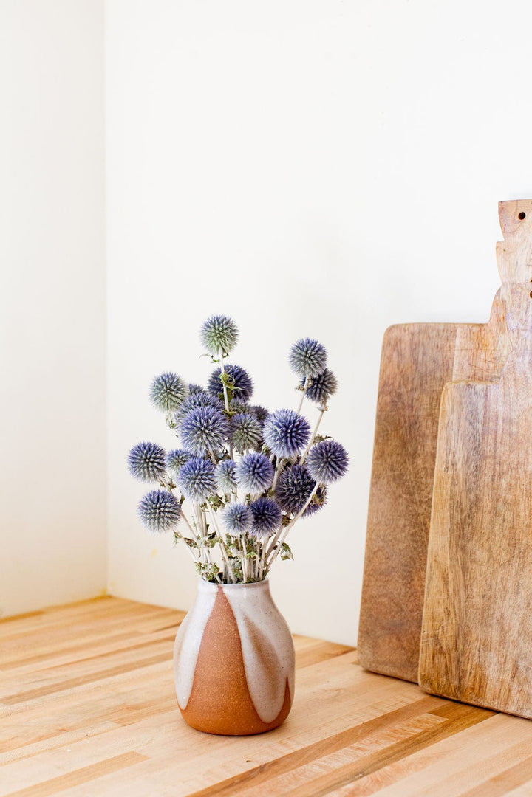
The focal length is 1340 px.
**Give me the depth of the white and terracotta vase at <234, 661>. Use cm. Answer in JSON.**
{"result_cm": 121.5}

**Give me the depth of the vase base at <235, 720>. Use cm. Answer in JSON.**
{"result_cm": 121.7}

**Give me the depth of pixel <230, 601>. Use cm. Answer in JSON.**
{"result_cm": 122.9}

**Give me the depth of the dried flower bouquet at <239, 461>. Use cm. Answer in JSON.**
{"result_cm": 120.7}

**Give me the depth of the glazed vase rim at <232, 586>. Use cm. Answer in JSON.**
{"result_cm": 123.0}

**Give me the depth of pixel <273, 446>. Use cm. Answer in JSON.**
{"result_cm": 121.8}

